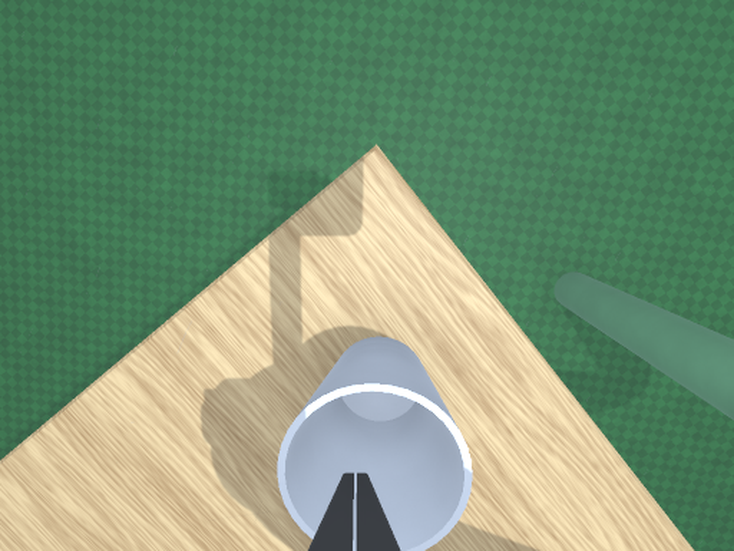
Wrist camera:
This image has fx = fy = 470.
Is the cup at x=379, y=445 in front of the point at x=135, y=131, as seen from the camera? Yes
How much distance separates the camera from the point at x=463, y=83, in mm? Around 1094 mm.
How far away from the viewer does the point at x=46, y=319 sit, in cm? 124.7 cm or so.
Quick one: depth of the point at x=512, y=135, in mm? Around 1109 mm.
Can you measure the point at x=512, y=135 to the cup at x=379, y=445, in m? My estimate is 1.008 m.
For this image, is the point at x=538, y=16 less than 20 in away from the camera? No
